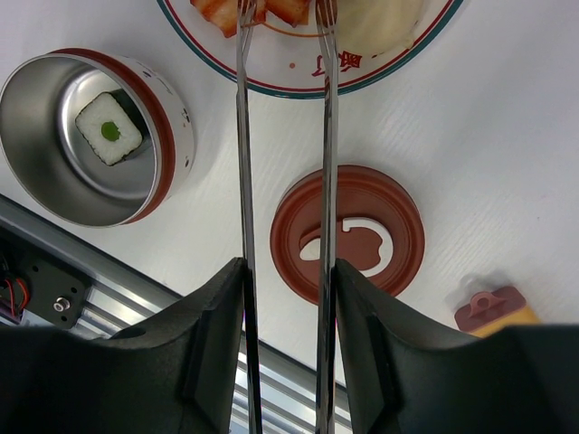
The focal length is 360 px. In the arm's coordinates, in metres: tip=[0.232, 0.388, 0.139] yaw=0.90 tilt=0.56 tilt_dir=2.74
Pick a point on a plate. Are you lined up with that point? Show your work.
Plate: pixel (284, 62)
Where the gripper would land: (316, 196)
Offset right in the image ≈ -0.022 m
Offset up in the image ≈ 0.089 m
Image right, in the arm's axes = (cos(yaw), sin(yaw)) = (cos(0.90), sin(0.90)) = (0.622, 0.783)
Image up, in the arm's axes = (-sin(yaw), cos(yaw)) = (-0.783, 0.622)
Move = offset right * image right + offset up * image up = -0.022 * (0.622, 0.783) + 0.089 * (-0.783, 0.622) = (-0.083, 0.038) m
New position = tip + move = (0.232, 0.388) + (-0.083, 0.038) = (0.149, 0.426) m
Length of the move = sqrt((-0.083)^2 + 0.038^2) = 0.091 m
Lined up (within 0.02 m)? 0.091 >= 0.02, so no
